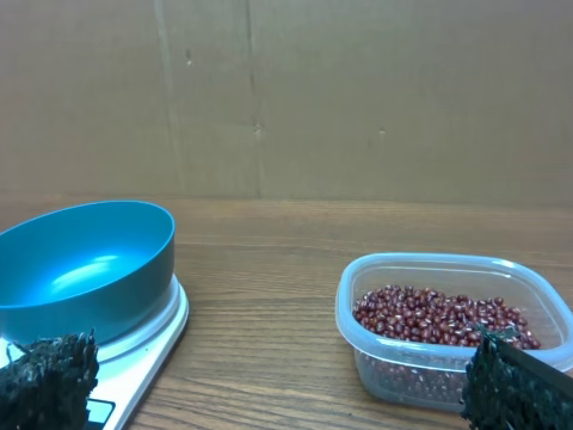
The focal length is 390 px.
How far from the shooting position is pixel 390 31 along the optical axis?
0.520 m

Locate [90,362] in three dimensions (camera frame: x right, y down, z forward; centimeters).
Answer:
(-4.7, 3.5, 9.2)

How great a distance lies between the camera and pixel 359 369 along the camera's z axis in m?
0.293

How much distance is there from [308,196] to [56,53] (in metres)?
0.469

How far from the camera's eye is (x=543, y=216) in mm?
550

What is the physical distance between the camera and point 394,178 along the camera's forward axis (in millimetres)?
604

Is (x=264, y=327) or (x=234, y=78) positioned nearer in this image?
(x=264, y=327)

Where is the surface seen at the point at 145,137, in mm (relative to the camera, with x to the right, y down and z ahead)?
(-239, -130, 653)

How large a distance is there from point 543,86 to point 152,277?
54.3 centimetres

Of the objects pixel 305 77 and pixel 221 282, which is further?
pixel 305 77

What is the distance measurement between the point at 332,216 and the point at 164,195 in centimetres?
31.0

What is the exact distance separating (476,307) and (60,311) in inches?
12.30

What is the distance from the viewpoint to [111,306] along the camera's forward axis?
28.3 centimetres

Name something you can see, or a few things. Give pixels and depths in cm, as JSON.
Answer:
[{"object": "plain cardboard wall", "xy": [386, 96], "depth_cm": 55.6}]

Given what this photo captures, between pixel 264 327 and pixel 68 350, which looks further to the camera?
pixel 264 327

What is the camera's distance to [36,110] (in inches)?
26.37

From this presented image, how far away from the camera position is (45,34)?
609mm

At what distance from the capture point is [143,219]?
0.390m
